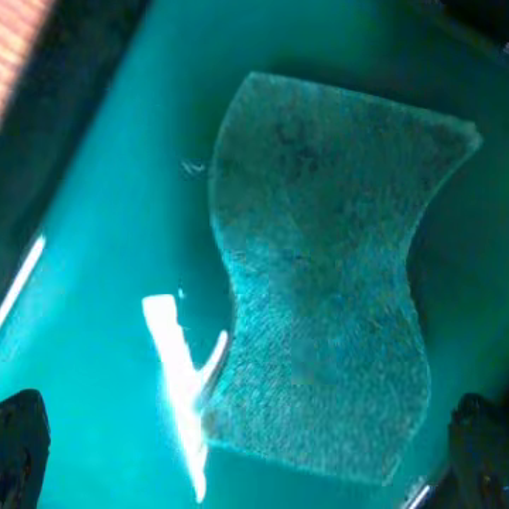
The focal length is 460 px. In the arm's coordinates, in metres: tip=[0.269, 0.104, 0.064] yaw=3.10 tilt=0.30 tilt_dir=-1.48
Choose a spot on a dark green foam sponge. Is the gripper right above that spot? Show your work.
Dark green foam sponge: at (294, 372)
Going straight down, the gripper lands at: (253, 333)
Offset right in the picture: about 0.014 m
Offset up in the picture: about -0.012 m
Picture right, in the arm's axes = (cos(yaw), sin(yaw)) = (cos(3.10), sin(3.10)) = (-0.999, 0.042)
Picture up, in the arm's axes = (-sin(yaw), cos(yaw)) = (-0.042, -0.999)
Move = offset right * picture right + offset up * picture up = 0.014 * (-0.999, 0.042) + (-0.012) * (-0.042, -0.999) = (-0.013, 0.013) m
Goal = tip + move = (0.269, 0.104) + (-0.013, 0.013) = (0.256, 0.117) m
Length of the move = sqrt((-0.013)^2 + 0.013^2) = 0.018 m
Lined up (within 0.02 m)? 0.018 < 0.02, so yes
